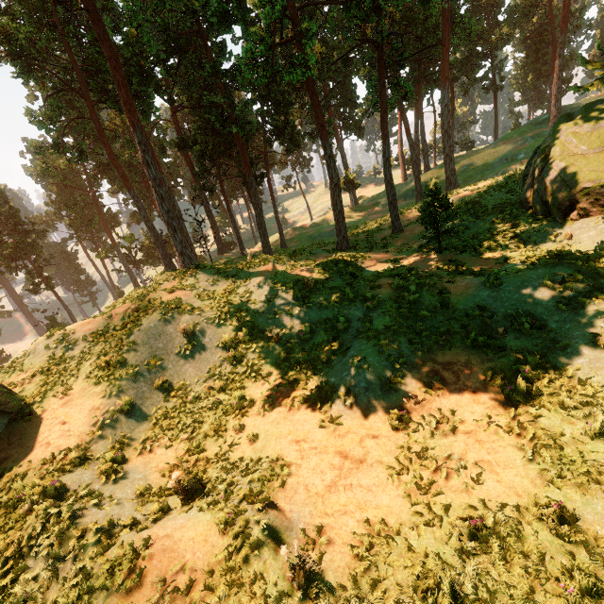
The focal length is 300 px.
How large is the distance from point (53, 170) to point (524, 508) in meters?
58.1

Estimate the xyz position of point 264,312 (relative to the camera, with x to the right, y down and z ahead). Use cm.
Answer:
(-177, 52, 1435)

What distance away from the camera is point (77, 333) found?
14.7m

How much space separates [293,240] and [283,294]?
97.0 feet

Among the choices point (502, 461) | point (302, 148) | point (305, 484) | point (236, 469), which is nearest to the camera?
point (502, 461)

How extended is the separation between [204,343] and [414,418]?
30.6ft

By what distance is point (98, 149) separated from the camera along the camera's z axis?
4138cm

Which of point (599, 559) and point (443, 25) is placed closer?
point (599, 559)

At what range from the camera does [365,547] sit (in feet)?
17.5

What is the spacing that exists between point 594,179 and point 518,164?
2400 cm

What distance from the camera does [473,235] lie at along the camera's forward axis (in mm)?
15438

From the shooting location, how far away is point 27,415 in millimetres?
11141

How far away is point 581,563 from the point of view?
415 centimetres

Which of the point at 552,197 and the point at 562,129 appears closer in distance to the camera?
the point at 552,197

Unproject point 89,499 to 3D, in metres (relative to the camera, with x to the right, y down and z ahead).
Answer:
(-5.35, 4.97, 7.60)

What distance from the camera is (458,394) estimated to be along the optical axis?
26.1ft

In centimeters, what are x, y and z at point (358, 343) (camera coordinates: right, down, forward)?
(187, 140, 1005)

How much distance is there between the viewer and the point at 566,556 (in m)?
4.35

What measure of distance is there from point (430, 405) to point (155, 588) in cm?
696

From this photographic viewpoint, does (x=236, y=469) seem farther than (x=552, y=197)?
No

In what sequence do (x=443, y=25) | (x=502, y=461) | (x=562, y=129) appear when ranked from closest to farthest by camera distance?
(x=502, y=461)
(x=562, y=129)
(x=443, y=25)

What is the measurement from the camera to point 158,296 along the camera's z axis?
16031 mm

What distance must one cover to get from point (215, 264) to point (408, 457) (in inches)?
682
